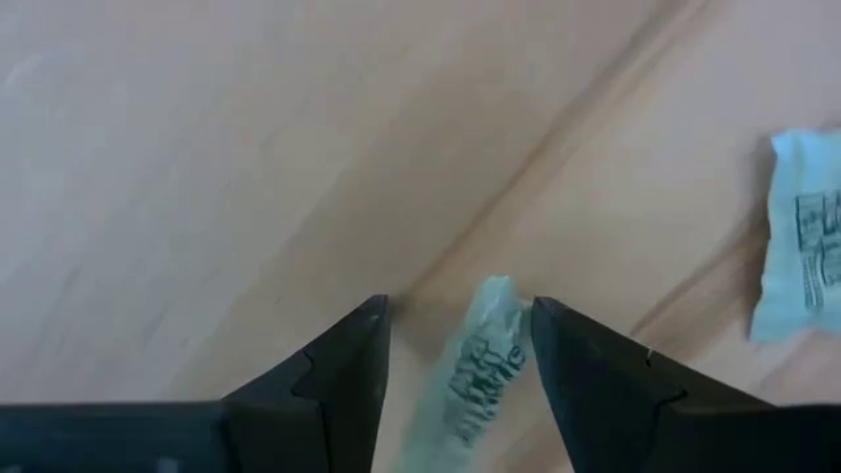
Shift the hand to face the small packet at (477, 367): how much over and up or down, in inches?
right by 0.2 inches / down by 0.6 inches
